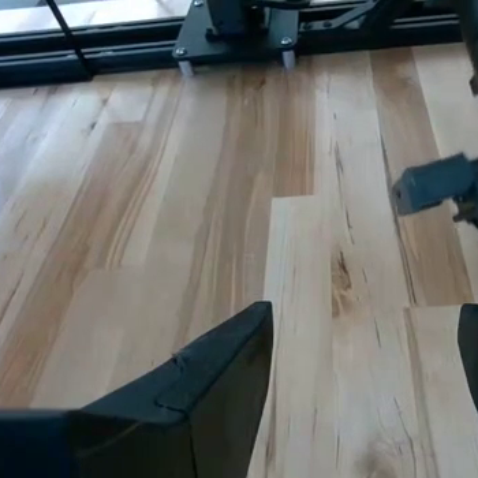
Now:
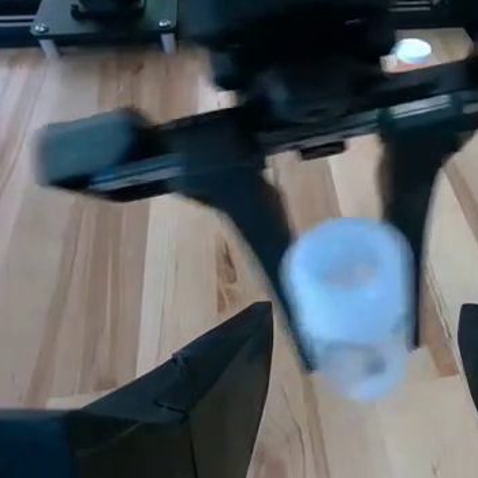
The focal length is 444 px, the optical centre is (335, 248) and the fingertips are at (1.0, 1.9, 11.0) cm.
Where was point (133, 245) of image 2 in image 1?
[254, 249]
